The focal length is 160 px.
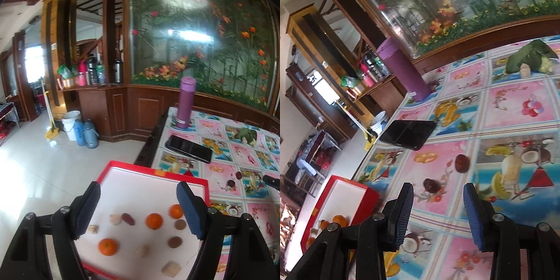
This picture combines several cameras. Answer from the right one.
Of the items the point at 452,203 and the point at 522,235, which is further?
the point at 452,203

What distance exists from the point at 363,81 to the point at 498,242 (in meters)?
2.084

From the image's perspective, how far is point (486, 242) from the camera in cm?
5.9

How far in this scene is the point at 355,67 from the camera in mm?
1929

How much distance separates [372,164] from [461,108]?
25.7 centimetres

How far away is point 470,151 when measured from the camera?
23.3 cm

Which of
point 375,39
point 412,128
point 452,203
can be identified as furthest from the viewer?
point 375,39

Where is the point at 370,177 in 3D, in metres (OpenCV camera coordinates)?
(-0.122, 0.089, 0.363)

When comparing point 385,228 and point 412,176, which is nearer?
point 385,228

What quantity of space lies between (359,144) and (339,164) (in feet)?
2.086

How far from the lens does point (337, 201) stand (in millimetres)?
354

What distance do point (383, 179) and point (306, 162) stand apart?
11.385ft

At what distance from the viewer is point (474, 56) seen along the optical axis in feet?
1.443

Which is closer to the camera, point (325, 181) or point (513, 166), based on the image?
point (513, 166)

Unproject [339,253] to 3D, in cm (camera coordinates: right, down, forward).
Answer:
(-3.9, 5.1, 5.2)

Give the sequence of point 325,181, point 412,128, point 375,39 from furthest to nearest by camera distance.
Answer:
point 325,181
point 375,39
point 412,128

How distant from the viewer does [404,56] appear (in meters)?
0.416

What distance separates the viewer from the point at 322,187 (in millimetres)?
2814

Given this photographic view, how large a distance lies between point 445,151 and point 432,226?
12.8cm

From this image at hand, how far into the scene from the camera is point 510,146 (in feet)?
0.638

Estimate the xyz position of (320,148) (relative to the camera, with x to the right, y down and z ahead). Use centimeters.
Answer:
(-273.4, 20.5, 368.6)

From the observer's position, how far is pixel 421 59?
50.32 inches

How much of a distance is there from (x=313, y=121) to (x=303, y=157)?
173.4 cm
